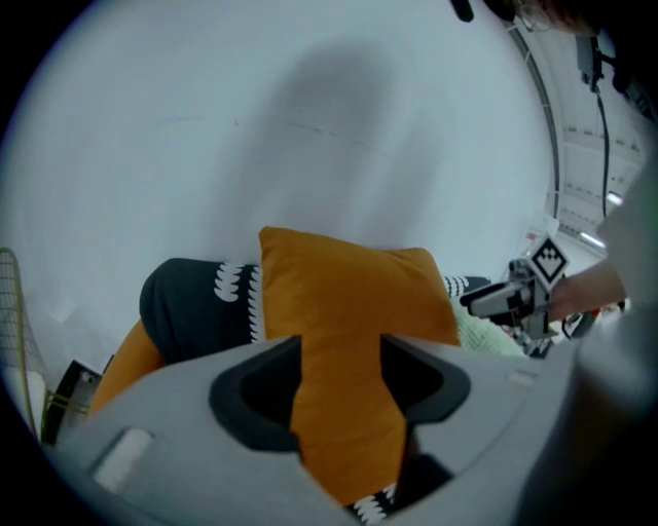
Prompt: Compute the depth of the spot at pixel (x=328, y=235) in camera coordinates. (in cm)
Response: 40.5 centimeters

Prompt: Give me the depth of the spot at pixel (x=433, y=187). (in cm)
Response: 44.7 centimeters

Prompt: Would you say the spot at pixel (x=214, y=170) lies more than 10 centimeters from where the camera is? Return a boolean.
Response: true

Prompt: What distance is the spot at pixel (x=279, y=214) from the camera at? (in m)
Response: 0.340 meters

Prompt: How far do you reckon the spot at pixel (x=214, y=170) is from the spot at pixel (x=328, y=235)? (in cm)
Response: 31.0 centimeters

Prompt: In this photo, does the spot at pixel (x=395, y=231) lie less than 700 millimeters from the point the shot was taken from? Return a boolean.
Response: true

